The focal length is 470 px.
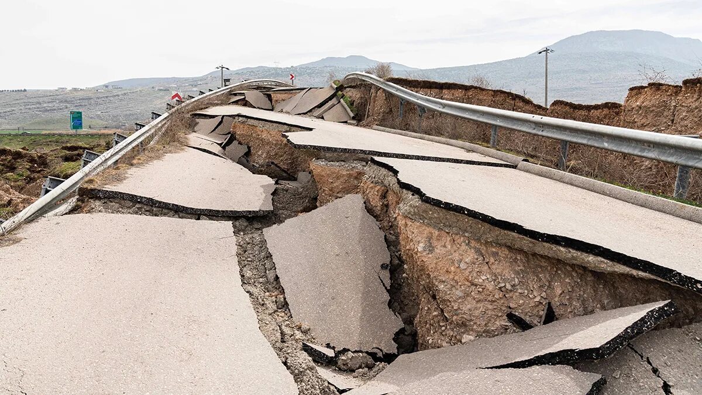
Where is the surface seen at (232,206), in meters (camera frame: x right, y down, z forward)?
(-1.34, 0.11, 5.34)

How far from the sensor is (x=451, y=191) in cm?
432

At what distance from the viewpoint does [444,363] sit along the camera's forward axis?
2.99m

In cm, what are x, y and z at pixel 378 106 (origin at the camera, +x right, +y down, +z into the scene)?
(69, -231, 1205)

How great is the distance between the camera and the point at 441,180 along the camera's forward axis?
4.82 meters

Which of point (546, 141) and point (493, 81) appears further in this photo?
point (493, 81)

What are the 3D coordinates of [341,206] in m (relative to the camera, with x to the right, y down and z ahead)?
(-0.09, 0.10, 4.87)

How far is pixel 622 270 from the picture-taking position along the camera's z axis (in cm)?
286

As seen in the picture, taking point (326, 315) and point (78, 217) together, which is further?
point (78, 217)

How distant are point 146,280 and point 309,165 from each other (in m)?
3.63

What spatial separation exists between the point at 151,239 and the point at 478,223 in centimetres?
287

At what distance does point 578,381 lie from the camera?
228 centimetres

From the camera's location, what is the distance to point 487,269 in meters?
3.35

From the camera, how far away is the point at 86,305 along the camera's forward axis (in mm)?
3115

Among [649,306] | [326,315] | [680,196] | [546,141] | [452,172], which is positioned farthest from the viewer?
[546,141]

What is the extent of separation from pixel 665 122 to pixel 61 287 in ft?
22.6

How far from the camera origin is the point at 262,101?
15820 millimetres

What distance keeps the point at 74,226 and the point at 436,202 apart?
10.8 ft

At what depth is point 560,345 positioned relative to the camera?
254 cm

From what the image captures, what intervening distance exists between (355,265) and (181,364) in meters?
1.81

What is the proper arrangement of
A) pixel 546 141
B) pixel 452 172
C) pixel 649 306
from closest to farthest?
pixel 649 306
pixel 452 172
pixel 546 141

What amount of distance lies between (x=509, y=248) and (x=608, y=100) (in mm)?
5745
